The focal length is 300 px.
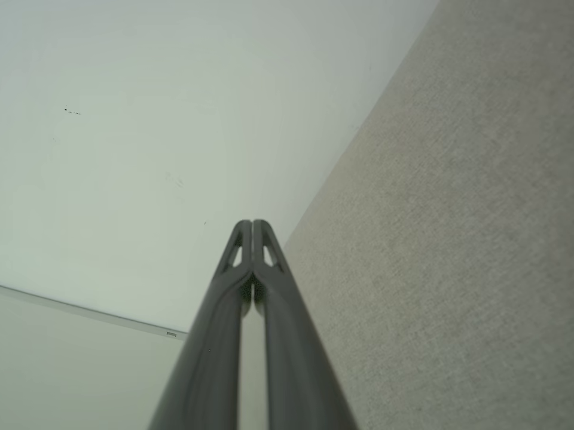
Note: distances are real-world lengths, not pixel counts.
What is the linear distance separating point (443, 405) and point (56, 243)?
3.278ft

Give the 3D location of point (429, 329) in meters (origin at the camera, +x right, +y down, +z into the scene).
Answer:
(0.093, 0.076, 0.203)

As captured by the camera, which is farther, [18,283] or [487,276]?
[18,283]

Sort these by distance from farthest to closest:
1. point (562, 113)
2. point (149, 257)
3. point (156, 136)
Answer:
point (149, 257)
point (156, 136)
point (562, 113)

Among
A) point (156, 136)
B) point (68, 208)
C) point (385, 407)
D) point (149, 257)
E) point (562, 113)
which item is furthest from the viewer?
point (149, 257)

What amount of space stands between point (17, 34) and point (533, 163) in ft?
2.574

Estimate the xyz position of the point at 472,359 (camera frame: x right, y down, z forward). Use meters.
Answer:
(0.104, 0.082, 0.174)

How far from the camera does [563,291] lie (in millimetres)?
146

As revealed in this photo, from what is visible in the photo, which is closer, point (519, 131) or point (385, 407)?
point (519, 131)

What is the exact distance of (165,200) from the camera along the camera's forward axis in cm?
71.1

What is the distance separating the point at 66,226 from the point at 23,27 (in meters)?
0.506

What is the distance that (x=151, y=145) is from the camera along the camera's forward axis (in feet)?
2.035

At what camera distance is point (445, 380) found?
0.606ft

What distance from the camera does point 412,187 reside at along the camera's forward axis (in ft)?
0.848

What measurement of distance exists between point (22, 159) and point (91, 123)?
9.39 inches

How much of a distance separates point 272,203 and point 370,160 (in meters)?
0.403

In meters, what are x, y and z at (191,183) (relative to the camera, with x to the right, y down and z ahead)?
(-0.230, -0.077, 0.683)

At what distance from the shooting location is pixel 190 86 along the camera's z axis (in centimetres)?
54.7

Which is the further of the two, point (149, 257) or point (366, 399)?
point (149, 257)

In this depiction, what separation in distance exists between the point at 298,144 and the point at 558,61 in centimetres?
47.5

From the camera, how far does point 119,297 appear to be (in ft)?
3.119

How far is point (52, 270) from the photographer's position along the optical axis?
862 millimetres

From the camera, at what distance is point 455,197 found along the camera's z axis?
0.215 meters
